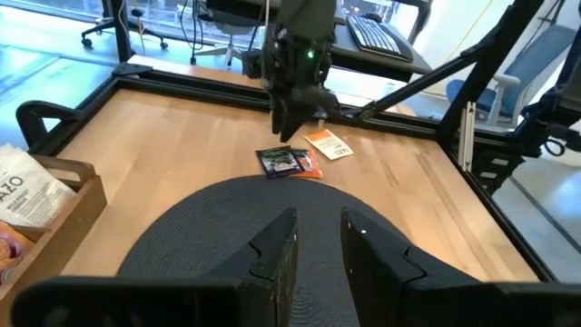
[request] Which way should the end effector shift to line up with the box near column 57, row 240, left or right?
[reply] Left
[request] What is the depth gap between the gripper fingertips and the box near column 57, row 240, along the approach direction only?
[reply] 140 millimetres
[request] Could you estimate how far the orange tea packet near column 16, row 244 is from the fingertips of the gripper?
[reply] 296 millimetres
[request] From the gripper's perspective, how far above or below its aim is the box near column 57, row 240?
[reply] Down by 106 millimetres
